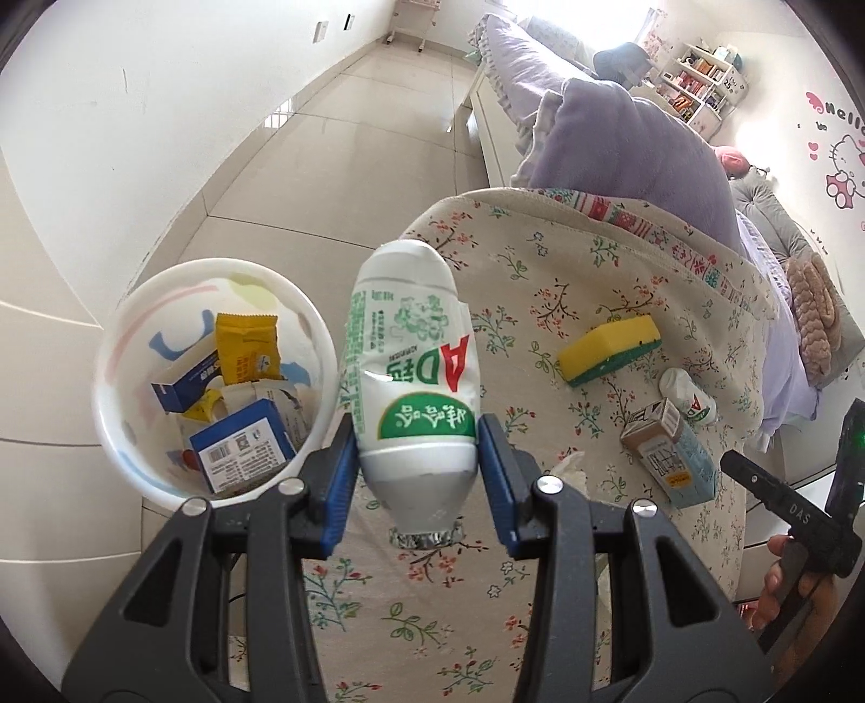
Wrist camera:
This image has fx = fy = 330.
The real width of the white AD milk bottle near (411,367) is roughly 1.8 in.
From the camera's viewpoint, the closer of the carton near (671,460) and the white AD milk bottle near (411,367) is the white AD milk bottle.
